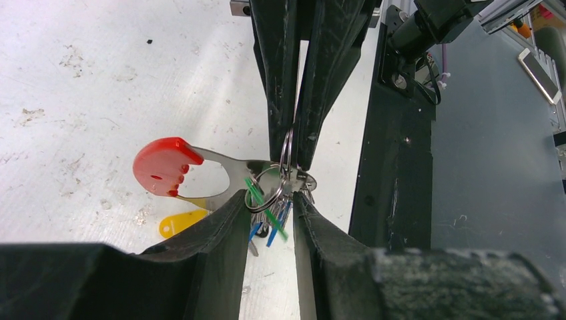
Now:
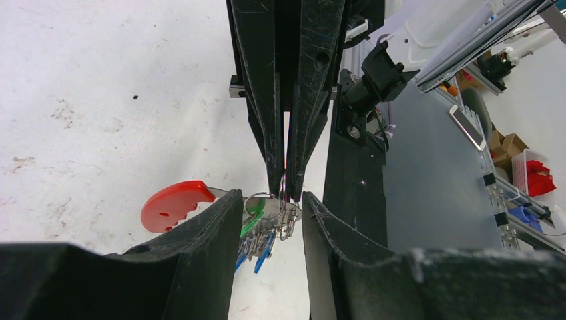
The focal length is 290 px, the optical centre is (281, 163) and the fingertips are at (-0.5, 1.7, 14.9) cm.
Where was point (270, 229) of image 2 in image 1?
[282, 198]
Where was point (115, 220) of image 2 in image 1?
[131, 177]
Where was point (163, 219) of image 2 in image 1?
[157, 182]
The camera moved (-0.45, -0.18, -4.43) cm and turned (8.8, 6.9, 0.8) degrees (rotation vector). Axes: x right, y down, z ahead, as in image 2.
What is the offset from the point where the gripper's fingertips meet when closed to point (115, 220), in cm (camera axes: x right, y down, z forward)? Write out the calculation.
Match in image 1: (131, 177)
Lens distortion: small
Corrected for the turn = (131, 177) rotated by (-8.8, -6.9, -0.8) degrees = (80, 228)
Disparity in x = 80 − 115 = -35 px
Pixels from centre = 80 − 281 = -201 px
Depth = (focal length × move right − pixels from centre × move ahead) ÷ disparity = (290 × (-0.45) − (-201) × (-4.43)) ÷ (-35) = (-130.5 − 890.43) ÷ (-35) = -1020.93 ÷ (-35) = 29.2 cm
Right of the camera ≈ -17.0 cm
Down from the camera ≈ 5.8 cm
From the fingertips = (right, down, depth) − fingertips = (-17.0, 5.8, 29.2) − (-0.5, 1.7, 14.9) = (-16.5, 4.1, 14.3) cm
Between the fingers? no
